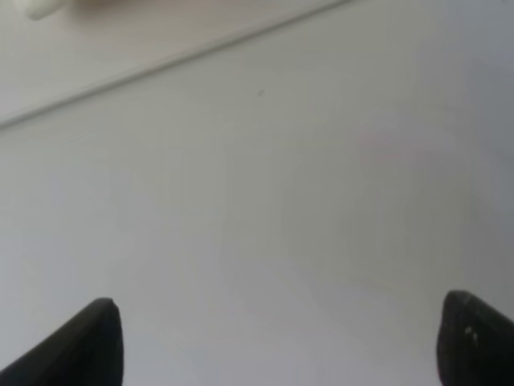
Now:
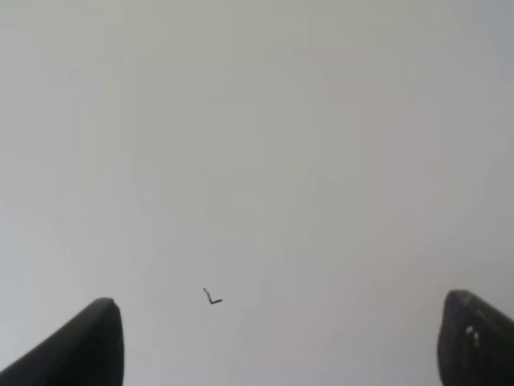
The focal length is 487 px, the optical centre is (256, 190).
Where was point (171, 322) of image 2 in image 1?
out of view
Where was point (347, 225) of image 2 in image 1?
out of view
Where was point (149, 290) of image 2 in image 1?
out of view
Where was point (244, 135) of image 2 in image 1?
out of view
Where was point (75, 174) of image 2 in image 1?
out of view
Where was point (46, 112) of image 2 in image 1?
out of view
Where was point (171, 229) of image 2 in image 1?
out of view
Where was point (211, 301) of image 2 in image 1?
out of view
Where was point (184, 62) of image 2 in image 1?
out of view
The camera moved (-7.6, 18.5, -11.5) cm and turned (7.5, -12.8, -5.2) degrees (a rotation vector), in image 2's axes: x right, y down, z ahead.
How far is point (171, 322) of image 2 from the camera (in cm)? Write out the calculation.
In image 1: out of view, so can't triangulate
Depth ≈ 33.1 cm
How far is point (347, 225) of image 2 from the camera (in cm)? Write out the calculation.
In image 1: out of view, so can't triangulate
Depth ≈ 35.3 cm
